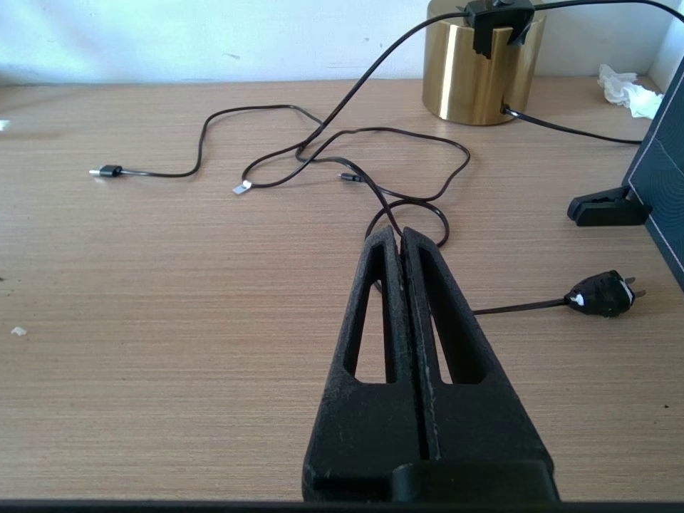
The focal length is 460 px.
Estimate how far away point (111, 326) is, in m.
0.339
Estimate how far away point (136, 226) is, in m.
0.412
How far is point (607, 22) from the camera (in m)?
0.537
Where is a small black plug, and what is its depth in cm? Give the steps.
Pixel: (603, 296)
Endpoints: (572, 309), (629, 286)
Apparent size = sqrt((629 - 572)^2 + (309 - 286)^2) = 61 px
Physical size ≈ 4.6 cm
Distance = focal length * physical size / apparent size = 460 * 4.6 / 61 = 34.7 cm
